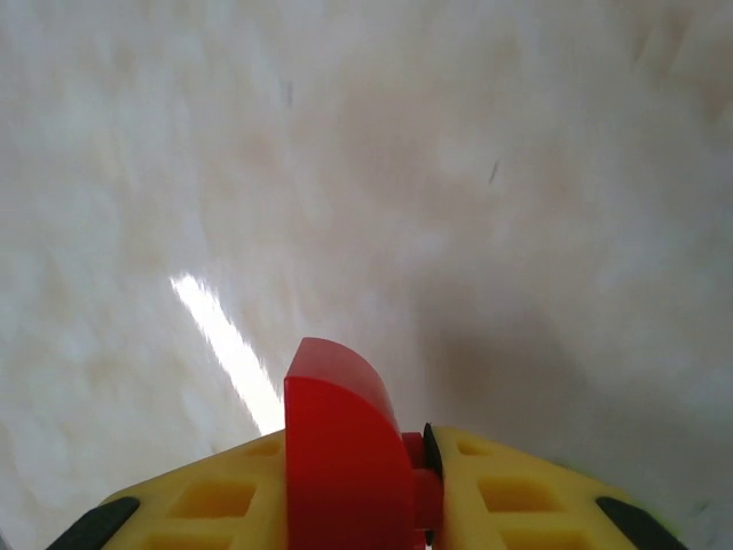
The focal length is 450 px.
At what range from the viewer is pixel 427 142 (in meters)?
0.142

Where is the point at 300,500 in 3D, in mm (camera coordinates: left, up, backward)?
(10, -33, -67)

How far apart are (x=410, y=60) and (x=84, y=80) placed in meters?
0.119

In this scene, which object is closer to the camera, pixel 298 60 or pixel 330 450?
pixel 330 450

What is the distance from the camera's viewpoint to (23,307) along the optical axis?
0.531 ft

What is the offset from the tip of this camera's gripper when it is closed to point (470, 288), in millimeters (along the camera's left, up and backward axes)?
(-31, 33, -44)

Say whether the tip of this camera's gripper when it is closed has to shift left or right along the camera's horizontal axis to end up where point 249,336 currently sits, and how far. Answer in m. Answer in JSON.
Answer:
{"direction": "left", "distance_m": 0.039}

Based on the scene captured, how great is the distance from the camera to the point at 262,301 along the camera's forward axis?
0.484ft

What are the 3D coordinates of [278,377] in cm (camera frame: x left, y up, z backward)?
(2.8, -3.1, -14.5)

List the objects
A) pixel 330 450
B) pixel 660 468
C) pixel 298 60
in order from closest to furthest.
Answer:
1. pixel 330 450
2. pixel 660 468
3. pixel 298 60

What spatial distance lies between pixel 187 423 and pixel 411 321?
0.082 metres

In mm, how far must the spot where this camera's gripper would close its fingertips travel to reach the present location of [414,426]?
47

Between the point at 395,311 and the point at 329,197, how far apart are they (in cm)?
4.2

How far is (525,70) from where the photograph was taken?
0.138 metres

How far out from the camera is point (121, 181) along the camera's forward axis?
0.158 metres

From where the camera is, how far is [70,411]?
15.6 centimetres

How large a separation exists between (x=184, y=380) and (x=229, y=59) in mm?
111

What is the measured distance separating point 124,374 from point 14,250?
6.4 cm

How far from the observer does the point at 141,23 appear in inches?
6.34

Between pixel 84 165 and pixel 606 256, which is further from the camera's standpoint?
pixel 84 165

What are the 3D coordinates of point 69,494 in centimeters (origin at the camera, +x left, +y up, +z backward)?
(10.3, -7.4, -15.4)

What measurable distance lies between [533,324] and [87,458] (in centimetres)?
15.5

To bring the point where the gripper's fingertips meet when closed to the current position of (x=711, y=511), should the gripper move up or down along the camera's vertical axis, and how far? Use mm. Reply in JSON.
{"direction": "down", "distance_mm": 28}

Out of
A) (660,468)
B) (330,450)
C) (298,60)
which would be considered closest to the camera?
(330,450)

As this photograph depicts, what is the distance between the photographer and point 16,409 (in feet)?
0.523

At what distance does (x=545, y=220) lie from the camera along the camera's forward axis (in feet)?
0.441

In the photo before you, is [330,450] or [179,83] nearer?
[330,450]
